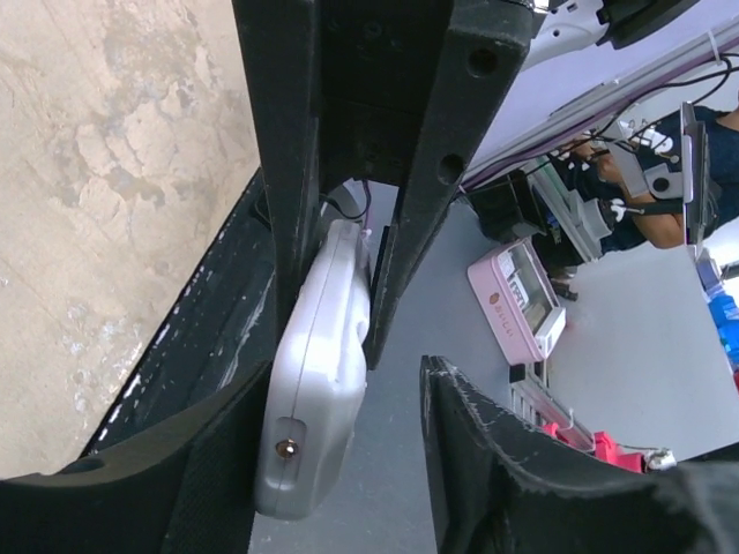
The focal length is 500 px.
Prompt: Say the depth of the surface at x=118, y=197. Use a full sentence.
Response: The camera sees the surface at x=118, y=197 at a depth of 0.391 metres.

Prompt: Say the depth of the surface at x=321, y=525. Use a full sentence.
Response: The camera sees the surface at x=321, y=525 at a depth of 0.418 metres.

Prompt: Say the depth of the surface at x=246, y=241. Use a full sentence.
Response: The camera sees the surface at x=246, y=241 at a depth of 0.474 metres.

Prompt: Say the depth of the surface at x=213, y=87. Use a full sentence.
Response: The camera sees the surface at x=213, y=87 at a depth of 0.518 metres.

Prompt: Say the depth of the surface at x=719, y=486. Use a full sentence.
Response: The camera sees the surface at x=719, y=486 at a depth of 0.034 metres.

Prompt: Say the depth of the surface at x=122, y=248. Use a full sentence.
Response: The camera sees the surface at x=122, y=248 at a depth of 0.379 metres.

